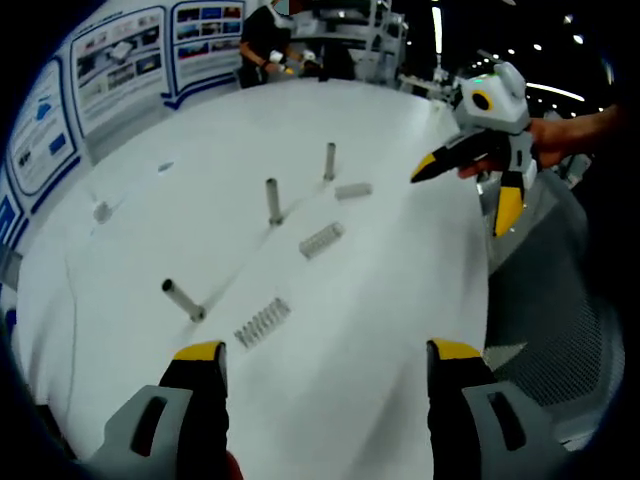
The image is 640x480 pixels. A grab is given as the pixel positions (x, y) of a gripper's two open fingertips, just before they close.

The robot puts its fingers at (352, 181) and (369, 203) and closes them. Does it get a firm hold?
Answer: Yes

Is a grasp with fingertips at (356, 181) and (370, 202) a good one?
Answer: Yes

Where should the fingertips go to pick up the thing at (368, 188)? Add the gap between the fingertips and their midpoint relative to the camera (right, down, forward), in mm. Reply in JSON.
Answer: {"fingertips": [[347, 184], [361, 202]], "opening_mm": 44, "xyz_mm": [42, -73, 289]}

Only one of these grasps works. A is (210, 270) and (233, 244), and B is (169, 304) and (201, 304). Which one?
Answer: B

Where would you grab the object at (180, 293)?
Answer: [[173, 317], [196, 288]]

